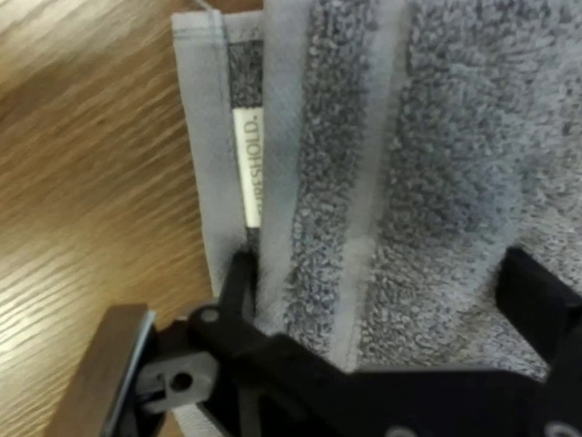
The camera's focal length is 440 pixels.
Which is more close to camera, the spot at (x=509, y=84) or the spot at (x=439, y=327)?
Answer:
The spot at (x=509, y=84).
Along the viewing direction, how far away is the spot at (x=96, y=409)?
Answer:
Around 8.2 cm.
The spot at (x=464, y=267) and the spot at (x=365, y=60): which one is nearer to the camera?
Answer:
The spot at (x=365, y=60).
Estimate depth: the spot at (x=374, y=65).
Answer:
Around 13.4 cm.
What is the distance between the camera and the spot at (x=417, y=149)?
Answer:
Around 14.4 cm.
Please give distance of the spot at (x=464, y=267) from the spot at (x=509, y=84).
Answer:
Around 6.5 cm.
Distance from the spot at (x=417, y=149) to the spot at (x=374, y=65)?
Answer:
Around 3.0 cm.
